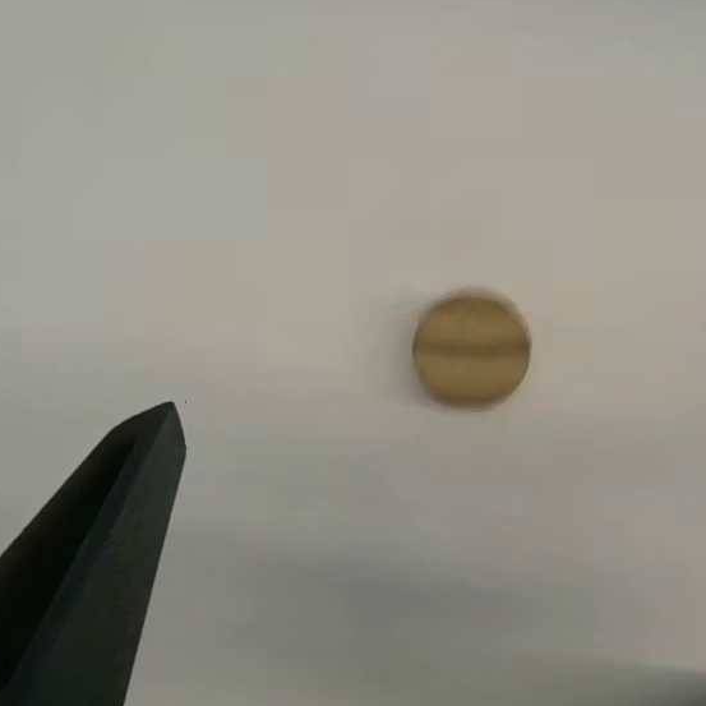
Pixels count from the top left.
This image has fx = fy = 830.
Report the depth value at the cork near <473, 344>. 22.2 centimeters
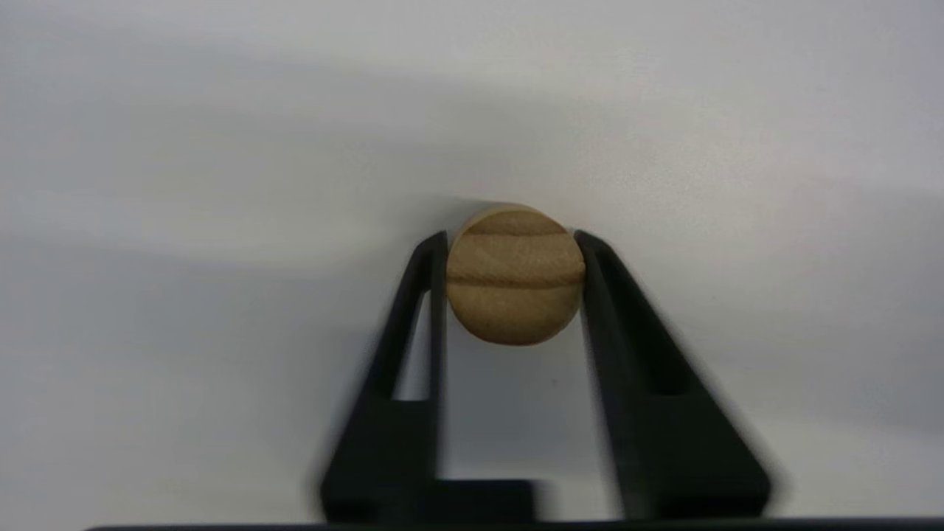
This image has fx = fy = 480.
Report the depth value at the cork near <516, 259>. 10.4 centimeters
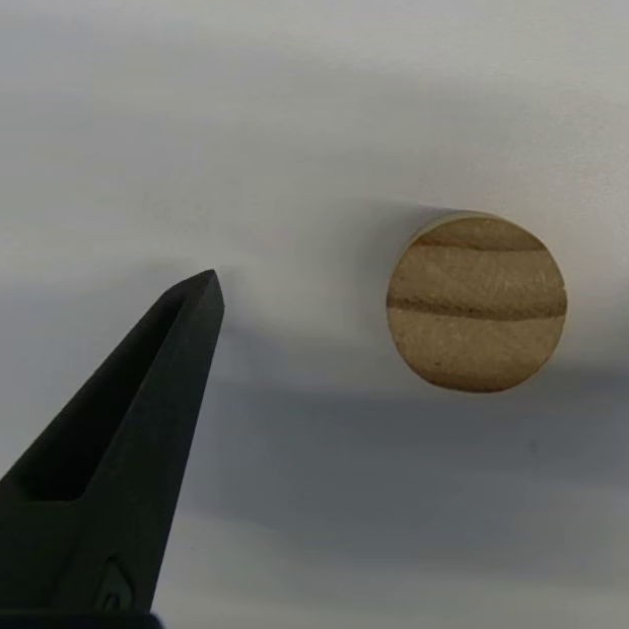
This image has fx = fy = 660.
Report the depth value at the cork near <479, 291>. 11.3 centimeters
